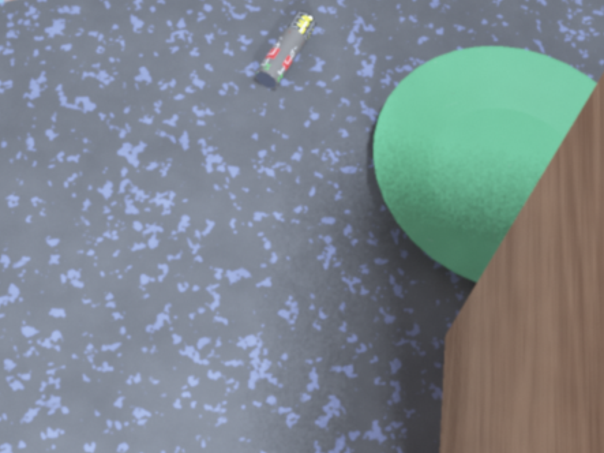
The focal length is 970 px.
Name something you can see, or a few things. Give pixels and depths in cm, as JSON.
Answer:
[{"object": "battery", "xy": [285, 49], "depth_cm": 71.5}]

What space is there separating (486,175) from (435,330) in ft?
0.420

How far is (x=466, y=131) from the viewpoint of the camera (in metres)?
0.712

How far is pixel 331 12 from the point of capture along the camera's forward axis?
75.8cm

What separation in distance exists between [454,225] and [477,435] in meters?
0.200

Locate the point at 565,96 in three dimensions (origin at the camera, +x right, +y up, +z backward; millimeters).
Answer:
(198, 98, -723)

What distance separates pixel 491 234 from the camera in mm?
674

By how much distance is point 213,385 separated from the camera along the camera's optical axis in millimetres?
611

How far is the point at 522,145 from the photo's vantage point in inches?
28.00

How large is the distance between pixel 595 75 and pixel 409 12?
15.4 centimetres

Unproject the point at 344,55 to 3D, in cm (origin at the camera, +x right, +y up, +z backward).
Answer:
(3.2, 13.1, -74.0)

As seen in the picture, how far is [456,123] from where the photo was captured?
2.345 feet

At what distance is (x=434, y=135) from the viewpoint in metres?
0.707

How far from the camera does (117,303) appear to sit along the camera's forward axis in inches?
24.86

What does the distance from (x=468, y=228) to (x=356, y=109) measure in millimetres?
124
